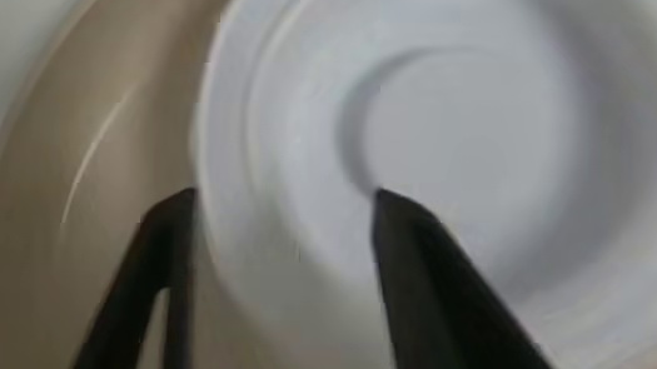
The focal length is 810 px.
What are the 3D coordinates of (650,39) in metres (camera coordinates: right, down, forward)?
(0.068, -0.031, 0.186)

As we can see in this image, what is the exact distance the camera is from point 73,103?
20.6 centimetres

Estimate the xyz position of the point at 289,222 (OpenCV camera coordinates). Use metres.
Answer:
(-0.009, 0.009, 0.181)

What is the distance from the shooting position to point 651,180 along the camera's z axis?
184mm

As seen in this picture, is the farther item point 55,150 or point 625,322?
point 55,150

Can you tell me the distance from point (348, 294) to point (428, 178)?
0.03 meters

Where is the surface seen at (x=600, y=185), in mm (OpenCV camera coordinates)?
(59, 1, 188)

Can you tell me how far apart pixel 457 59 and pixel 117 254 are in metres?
0.10

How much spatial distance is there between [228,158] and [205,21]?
48 millimetres

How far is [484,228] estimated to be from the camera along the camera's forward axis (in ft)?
0.62

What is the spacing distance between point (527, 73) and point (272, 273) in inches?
2.90

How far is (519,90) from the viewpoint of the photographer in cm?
19.2

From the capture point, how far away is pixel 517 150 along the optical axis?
0.19 metres

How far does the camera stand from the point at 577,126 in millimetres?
190

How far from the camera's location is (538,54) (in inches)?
7.54

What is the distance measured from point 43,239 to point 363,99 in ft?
0.30

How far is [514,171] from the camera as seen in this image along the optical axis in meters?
0.19

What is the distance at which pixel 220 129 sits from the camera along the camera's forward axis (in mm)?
185

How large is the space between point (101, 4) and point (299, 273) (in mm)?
84
